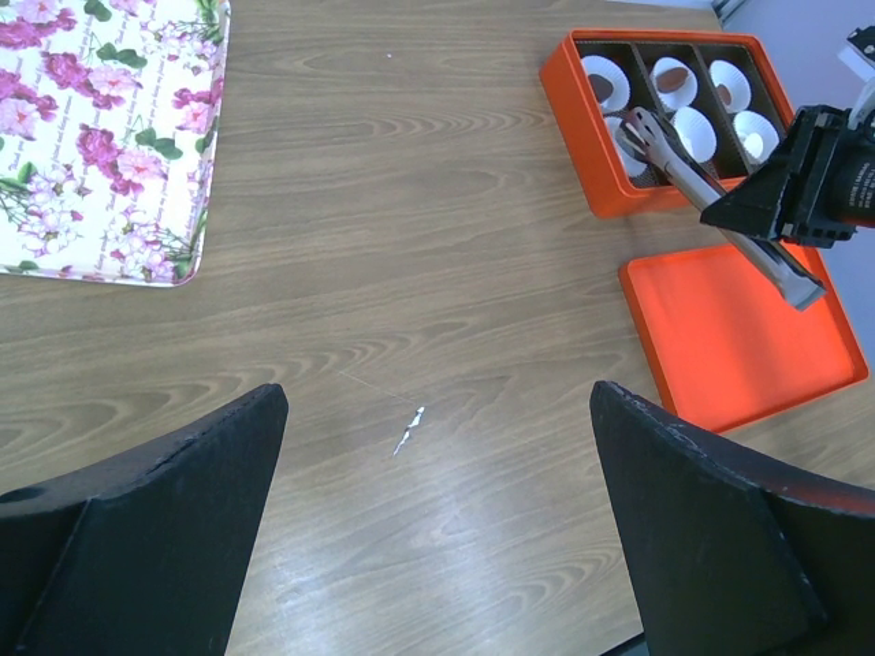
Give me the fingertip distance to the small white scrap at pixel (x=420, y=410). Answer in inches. 12.1 inches.
